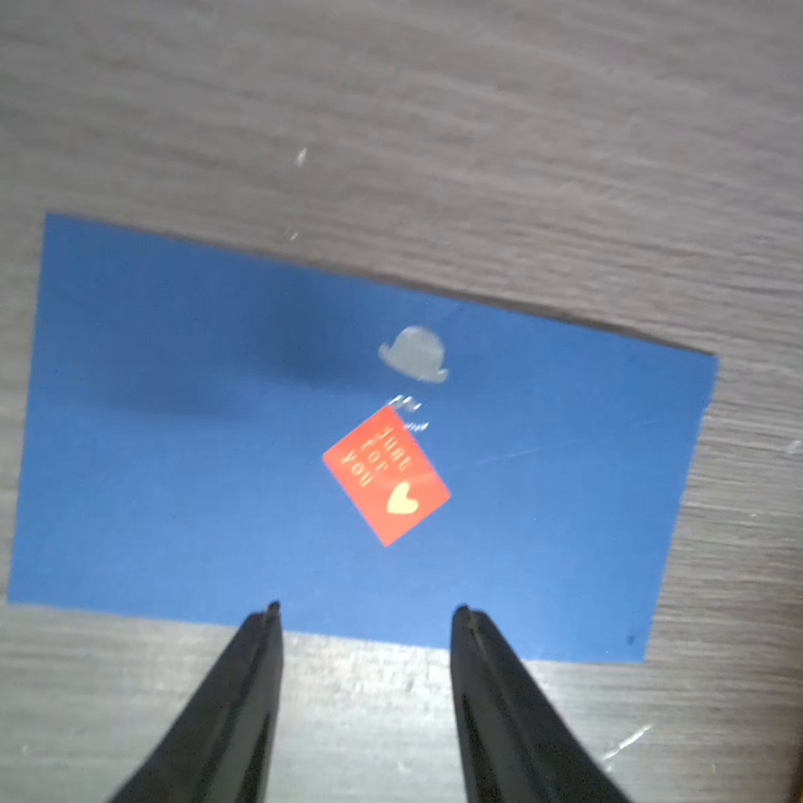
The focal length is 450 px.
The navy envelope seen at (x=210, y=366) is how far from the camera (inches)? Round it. about 5 inches
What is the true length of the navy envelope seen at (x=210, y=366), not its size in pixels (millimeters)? about 218 millimeters
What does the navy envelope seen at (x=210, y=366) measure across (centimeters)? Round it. about 11 centimeters
